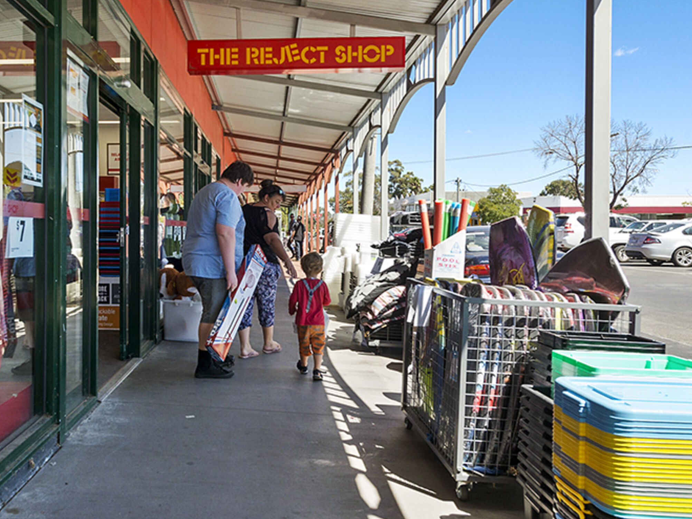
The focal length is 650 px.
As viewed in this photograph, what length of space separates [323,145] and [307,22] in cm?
1128

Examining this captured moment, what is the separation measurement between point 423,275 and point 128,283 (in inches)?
108

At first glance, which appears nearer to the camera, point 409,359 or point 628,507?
point 628,507

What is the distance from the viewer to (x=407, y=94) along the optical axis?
34.8 feet

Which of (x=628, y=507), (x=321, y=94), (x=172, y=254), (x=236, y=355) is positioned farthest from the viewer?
(x=321, y=94)

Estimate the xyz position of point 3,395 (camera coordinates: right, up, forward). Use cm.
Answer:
(-172, -68, 316)

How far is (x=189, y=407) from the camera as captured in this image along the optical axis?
4.46 metres

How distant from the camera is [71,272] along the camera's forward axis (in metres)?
3.83

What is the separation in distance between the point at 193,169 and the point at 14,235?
6997mm

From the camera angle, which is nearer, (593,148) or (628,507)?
(628,507)

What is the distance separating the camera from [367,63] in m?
6.86

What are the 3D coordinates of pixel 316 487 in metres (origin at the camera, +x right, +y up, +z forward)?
(-0.15, -1.13, 3.29)

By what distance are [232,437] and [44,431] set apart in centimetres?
108

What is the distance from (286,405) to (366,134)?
36.0 ft

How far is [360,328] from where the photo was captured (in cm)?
733

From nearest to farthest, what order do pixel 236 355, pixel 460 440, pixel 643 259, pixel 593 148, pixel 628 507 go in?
pixel 628 507
pixel 460 440
pixel 593 148
pixel 236 355
pixel 643 259

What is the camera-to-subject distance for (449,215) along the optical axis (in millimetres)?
5710

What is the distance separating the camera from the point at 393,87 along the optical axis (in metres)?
12.3

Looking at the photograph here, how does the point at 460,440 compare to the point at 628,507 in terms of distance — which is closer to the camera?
the point at 628,507

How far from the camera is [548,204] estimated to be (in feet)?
191

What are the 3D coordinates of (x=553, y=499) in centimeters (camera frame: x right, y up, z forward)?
(74, -86, 247)

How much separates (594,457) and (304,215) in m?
37.6

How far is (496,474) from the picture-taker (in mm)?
3249
